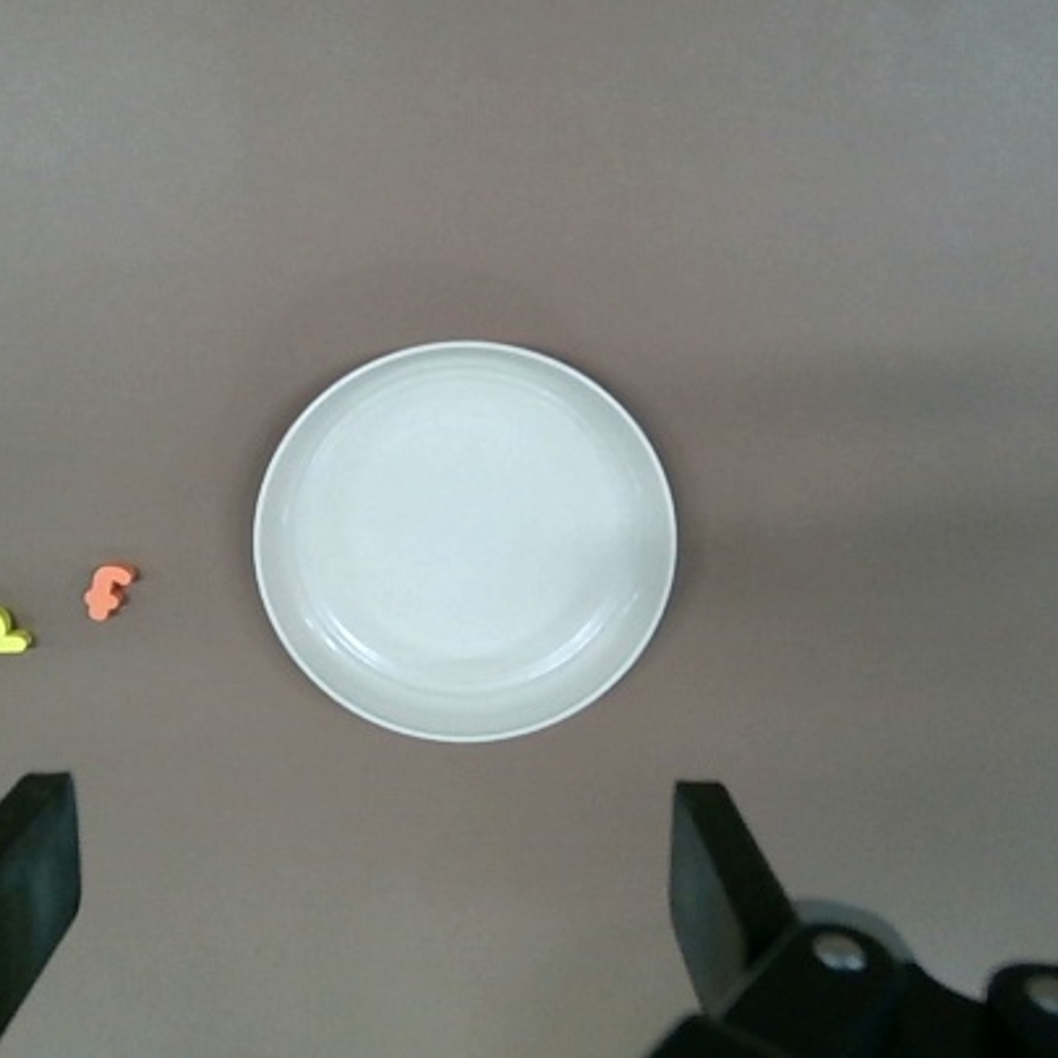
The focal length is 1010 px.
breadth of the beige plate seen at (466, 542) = 19.7 cm
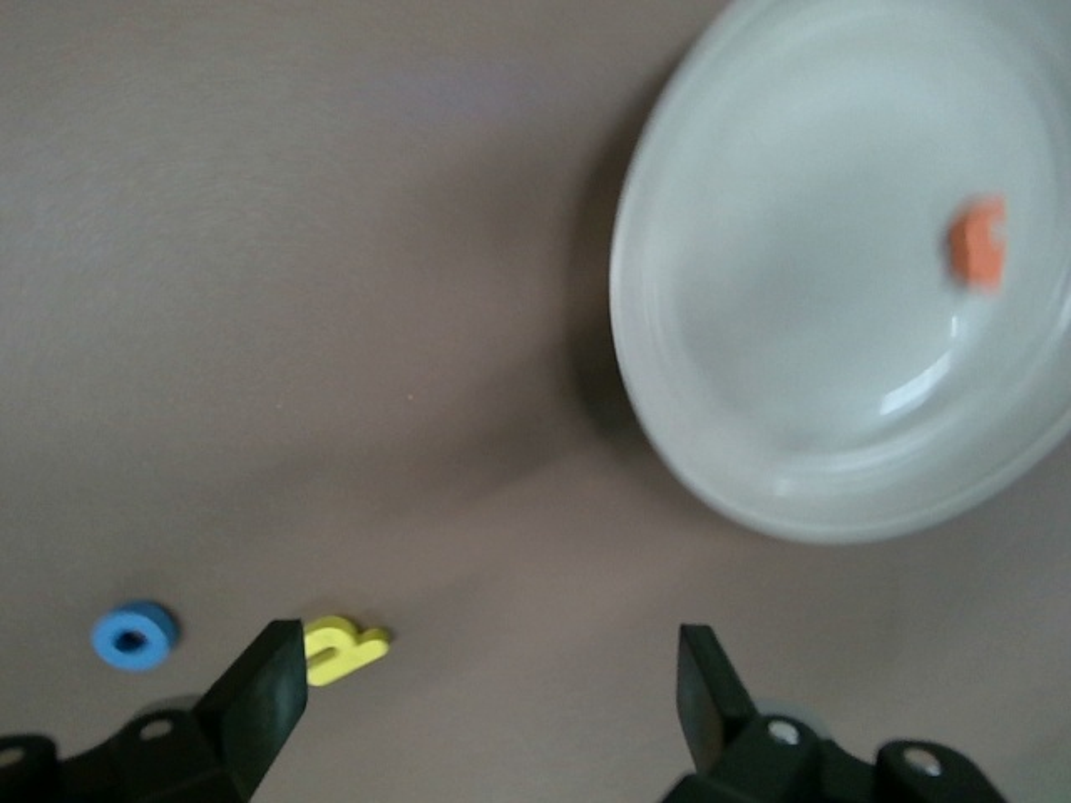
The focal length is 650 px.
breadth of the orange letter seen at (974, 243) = 2.2 cm
